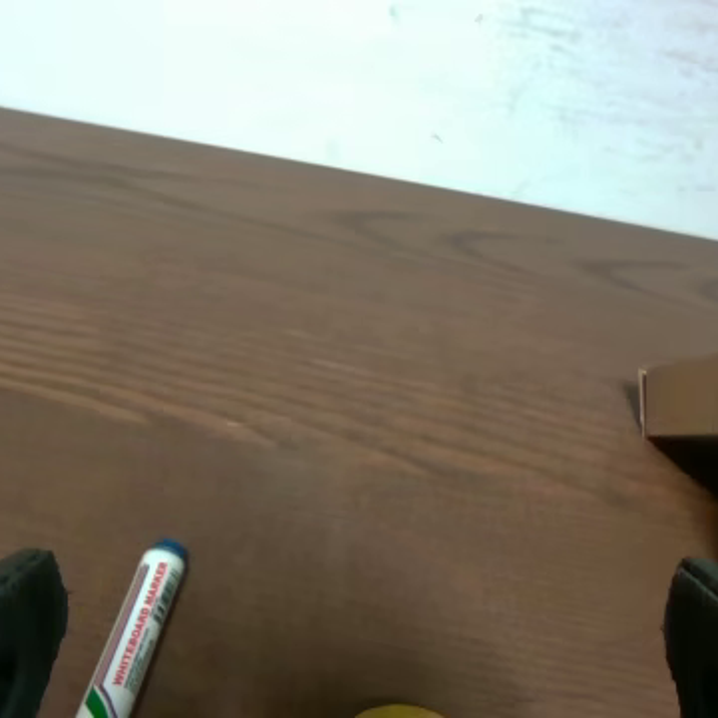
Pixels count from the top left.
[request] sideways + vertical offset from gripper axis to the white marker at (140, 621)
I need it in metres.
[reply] 0.075 left, 0.105 down
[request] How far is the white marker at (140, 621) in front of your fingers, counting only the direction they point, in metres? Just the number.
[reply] 0.087
